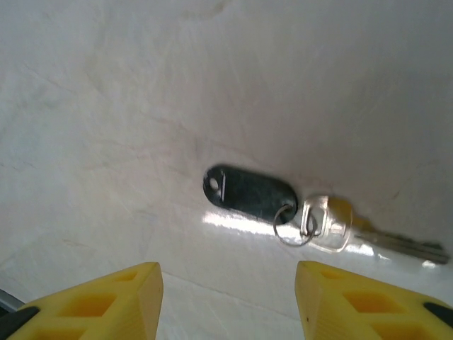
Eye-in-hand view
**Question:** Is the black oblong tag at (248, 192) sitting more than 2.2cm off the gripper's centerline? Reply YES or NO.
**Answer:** NO

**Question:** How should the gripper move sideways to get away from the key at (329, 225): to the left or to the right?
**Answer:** left

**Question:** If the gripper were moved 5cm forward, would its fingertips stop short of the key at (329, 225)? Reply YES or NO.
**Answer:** NO

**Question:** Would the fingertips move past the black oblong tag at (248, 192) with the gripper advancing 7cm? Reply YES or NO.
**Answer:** YES

